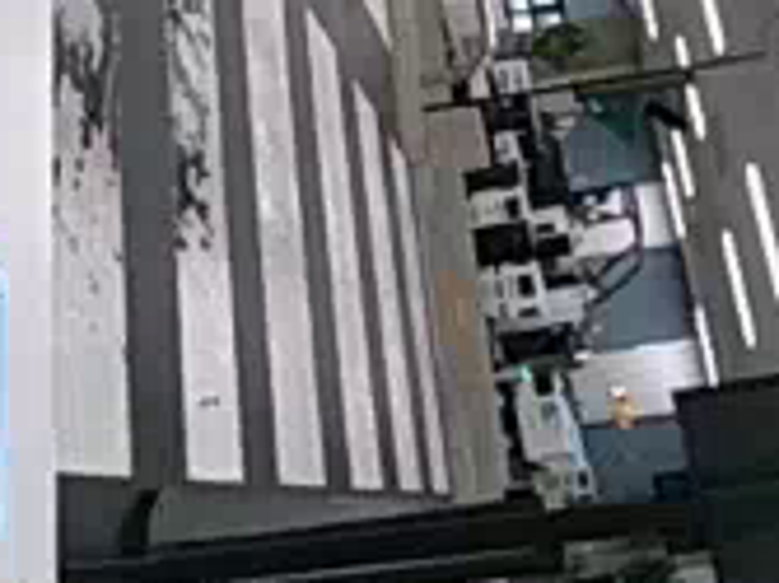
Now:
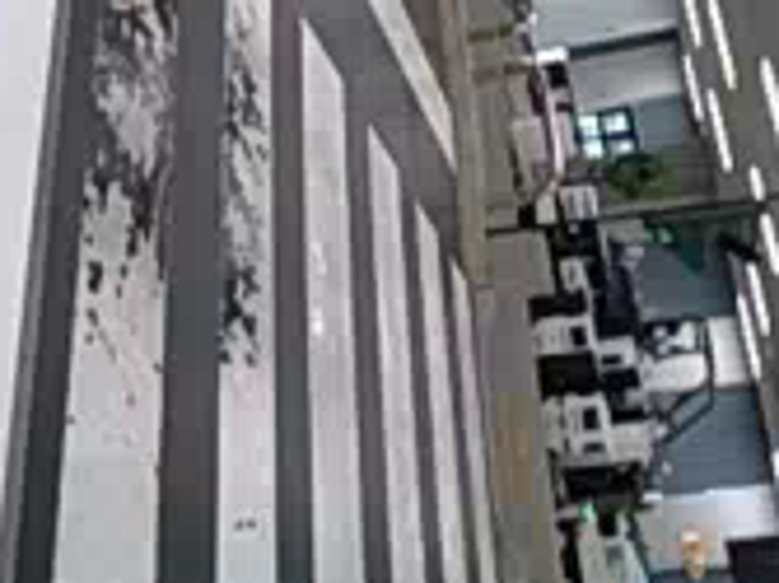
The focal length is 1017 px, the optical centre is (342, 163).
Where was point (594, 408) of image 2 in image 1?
[529, 275]
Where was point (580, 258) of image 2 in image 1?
[513, 132]
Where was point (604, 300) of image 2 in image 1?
[536, 171]
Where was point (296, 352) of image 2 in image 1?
[248, 235]
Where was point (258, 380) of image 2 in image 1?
[214, 264]
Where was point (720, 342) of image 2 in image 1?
[647, 207]
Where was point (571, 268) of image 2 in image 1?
[504, 141]
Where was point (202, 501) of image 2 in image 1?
[168, 382]
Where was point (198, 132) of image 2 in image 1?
[141, 21]
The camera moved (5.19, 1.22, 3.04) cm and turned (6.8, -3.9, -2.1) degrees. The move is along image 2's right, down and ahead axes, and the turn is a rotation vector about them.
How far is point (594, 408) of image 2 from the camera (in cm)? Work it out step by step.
In image 1: (529, 275)
Lens distortion: small
With the camera's turn undone = (529, 275) rotated by (-6.8, 3.9, 2.1) degrees = (600, 410)
Disparity in x = 600 - 594 = 6 px, too small to triangulate
Depth by eye: about 941.5 cm
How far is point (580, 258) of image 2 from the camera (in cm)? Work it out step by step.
In image 1: (513, 132)
Lens distortion: small
With the camera's turn undone = (513, 132) rotated by (-6.8, 3.9, 2.1) degrees = (585, 261)
Disparity in x = 585 - 580 = 5 px, too small to triangulate
Depth by eye: about 991.5 cm
